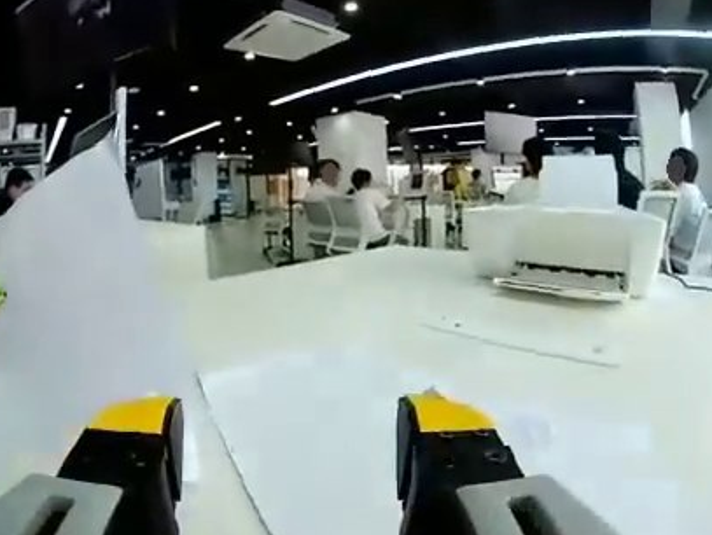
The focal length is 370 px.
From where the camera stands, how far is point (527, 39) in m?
3.158

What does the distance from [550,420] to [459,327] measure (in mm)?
227

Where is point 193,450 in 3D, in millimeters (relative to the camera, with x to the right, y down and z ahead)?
(-110, 136, 224)

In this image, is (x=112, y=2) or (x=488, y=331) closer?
(x=488, y=331)

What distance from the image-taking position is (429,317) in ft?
1.732

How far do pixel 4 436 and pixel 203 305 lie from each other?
410 mm

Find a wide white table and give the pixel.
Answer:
[707,387]

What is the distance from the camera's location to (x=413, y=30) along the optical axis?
340.4cm

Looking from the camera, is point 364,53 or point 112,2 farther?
point 364,53

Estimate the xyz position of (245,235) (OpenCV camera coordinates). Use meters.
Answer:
(-1.495, -0.435, 4.844)

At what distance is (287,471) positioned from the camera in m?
0.216

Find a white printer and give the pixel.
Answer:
(564, 250)

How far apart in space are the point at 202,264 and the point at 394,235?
1.827 metres

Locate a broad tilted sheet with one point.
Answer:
[69, 291]

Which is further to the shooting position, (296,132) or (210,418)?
(296,132)

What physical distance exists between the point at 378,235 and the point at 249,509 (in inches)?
119.12

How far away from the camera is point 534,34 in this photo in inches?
125.53

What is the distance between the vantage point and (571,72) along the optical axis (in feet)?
13.231

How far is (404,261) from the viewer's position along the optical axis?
94.2cm

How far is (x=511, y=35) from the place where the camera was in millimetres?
3367
